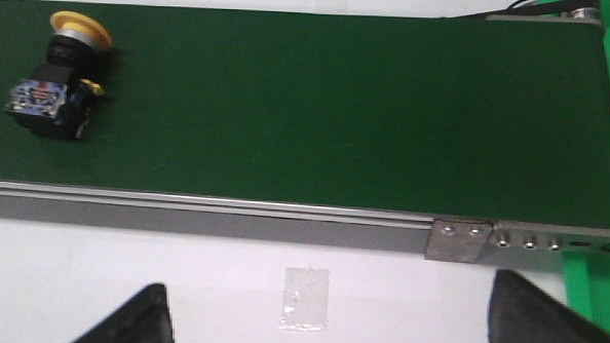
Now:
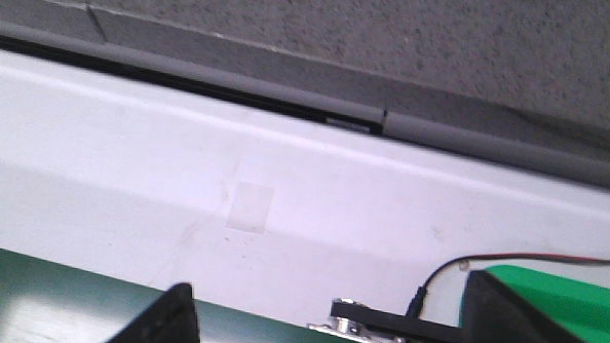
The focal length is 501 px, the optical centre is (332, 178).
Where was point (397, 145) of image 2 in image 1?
out of view
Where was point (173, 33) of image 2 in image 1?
out of view
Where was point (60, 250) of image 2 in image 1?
hidden
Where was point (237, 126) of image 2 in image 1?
out of view
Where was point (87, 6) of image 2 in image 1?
out of view
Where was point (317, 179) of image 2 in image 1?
out of view
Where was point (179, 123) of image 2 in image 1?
out of view
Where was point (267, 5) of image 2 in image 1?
out of view
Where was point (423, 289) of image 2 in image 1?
hidden
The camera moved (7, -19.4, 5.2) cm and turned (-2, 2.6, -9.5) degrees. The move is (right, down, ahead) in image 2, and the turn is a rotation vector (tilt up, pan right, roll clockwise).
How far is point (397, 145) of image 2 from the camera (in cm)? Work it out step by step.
Same point in image 1: out of view, so can't triangulate
Depth ≈ 41.2 cm
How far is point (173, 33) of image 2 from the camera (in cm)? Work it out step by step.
Same point in image 1: out of view, so can't triangulate
Depth ≈ 34.0 cm
